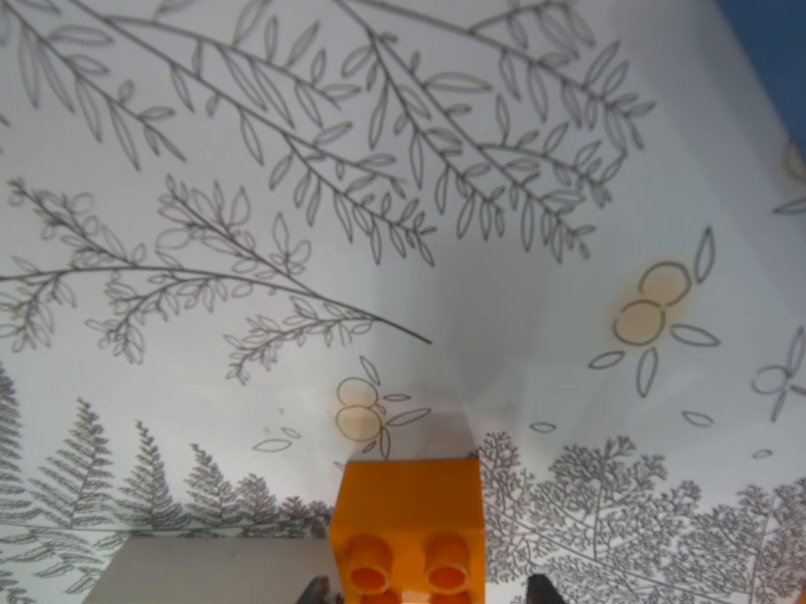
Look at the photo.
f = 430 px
Input: When the orange brick at 410,565 is pulled away from the white brick at 208,599, which side of the orange brick at 410,565 goes last, left or right?
Output: Left.
Input: From the camera's view, which way should the white brick at 208,599 be slid if it is meant to get closer to the orange brick at 410,565 sideways: left or right?
Output: Right.
